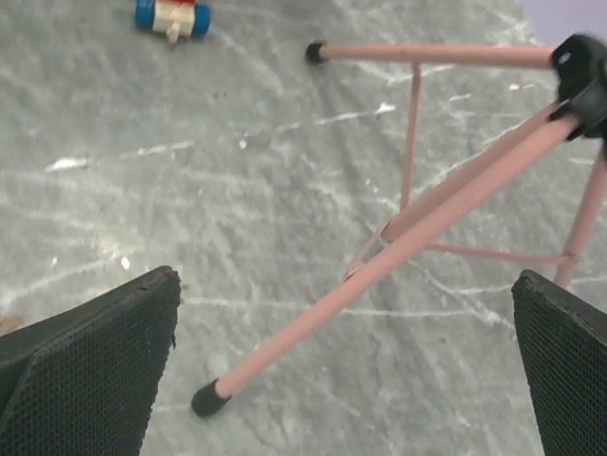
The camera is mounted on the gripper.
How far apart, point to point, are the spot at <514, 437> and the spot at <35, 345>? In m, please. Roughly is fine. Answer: 0.49
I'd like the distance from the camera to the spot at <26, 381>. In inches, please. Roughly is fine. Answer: 4
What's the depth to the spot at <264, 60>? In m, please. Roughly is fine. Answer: 0.53
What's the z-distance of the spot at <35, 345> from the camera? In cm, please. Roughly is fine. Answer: 10
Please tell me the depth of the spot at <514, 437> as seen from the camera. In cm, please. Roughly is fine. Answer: 49
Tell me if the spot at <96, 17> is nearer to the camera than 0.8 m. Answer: Yes.
